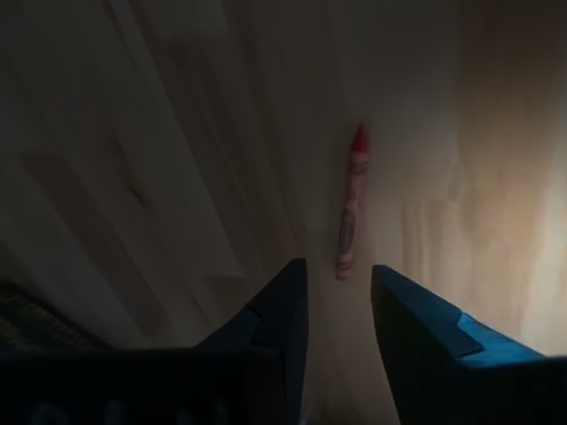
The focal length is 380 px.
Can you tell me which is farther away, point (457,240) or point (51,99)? Point (51,99).
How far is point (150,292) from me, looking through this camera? 305 mm.
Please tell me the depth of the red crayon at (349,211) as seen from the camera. 197 mm.
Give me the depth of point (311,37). 154 mm.
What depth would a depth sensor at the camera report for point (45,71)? 210 mm.
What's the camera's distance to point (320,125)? 175 mm.
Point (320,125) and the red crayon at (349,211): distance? 48 mm.
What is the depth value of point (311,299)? 247 mm.
